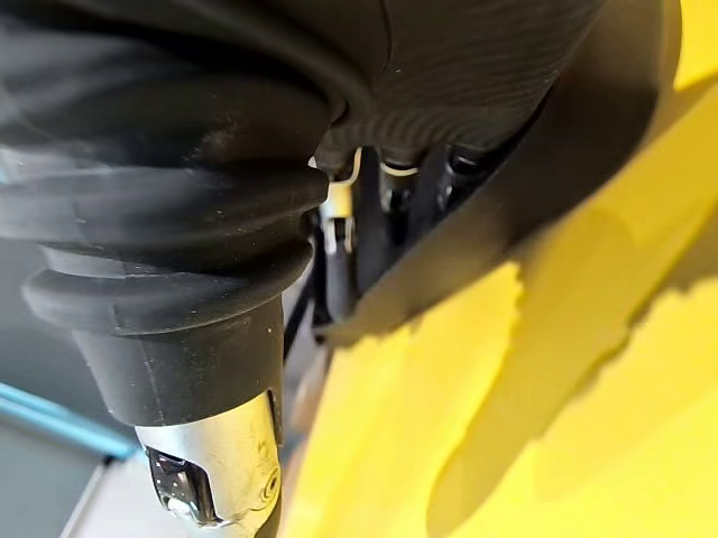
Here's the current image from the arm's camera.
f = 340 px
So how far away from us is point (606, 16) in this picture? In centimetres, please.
7.4 centimetres
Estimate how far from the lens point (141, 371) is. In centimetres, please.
6.3 centimetres
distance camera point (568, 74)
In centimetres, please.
9.2 centimetres
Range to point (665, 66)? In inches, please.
4.2 inches
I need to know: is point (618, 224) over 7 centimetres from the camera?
yep
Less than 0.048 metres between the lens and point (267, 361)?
nope
